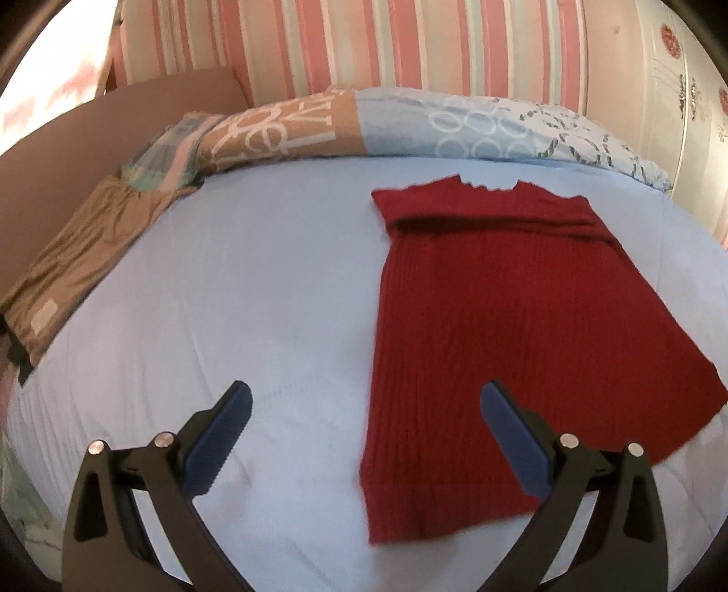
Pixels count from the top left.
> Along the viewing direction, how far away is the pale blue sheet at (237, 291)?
That's 0.335 m.
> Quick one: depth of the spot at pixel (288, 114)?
I'd estimate 0.685 m.
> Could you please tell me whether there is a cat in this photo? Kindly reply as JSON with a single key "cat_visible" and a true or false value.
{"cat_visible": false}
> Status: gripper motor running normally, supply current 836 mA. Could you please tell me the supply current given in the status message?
836 mA
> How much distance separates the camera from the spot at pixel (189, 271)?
That's 0.386 m.
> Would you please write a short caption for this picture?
Red ribbed cloth on a pale blue bed
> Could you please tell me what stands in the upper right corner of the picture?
It is a cream-coloured cabinet with ornate dark handles and reddish decorations.
